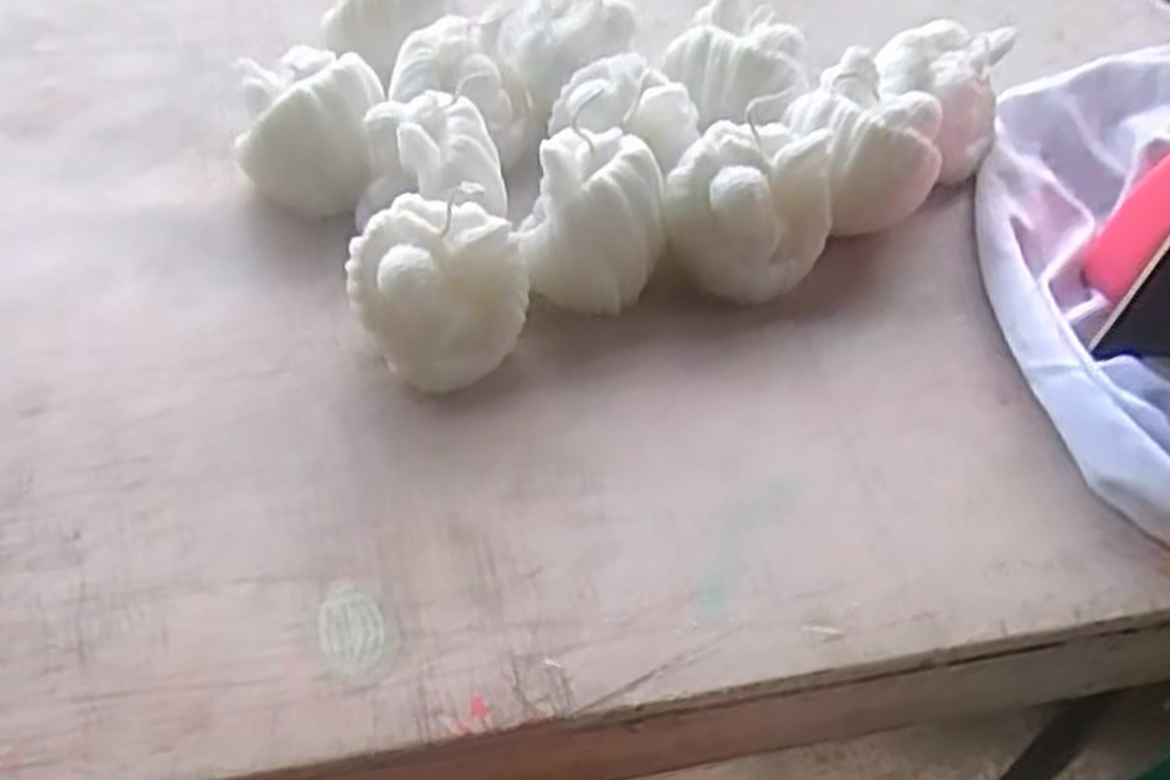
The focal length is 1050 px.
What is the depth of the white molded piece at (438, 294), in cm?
40.3
